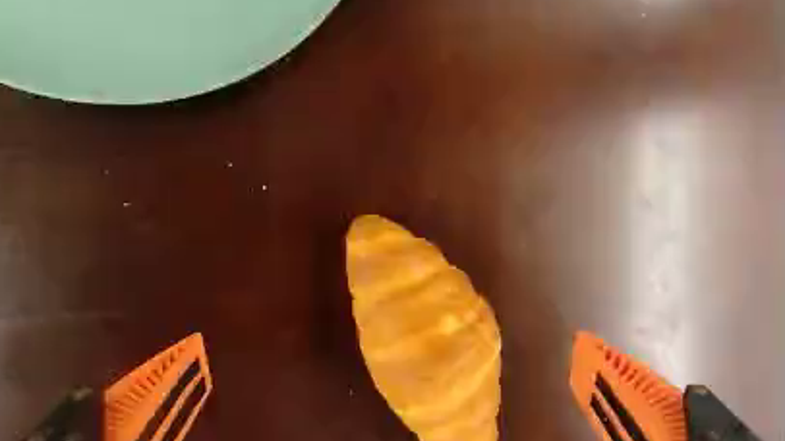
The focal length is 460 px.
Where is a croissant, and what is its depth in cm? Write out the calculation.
Location: (430, 335)
Endpoints: (365, 364), (496, 321)
Size in the image = √((496 - 365)² + (364 - 321)²) = 138 px
True size ≈ 6.6 cm
Distance from the camera = focal length · true size / size in the image = 460 · 6.6 / 138 = 22.0 cm
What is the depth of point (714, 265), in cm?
27.9
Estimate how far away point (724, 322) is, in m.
0.282
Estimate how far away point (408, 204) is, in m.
0.250
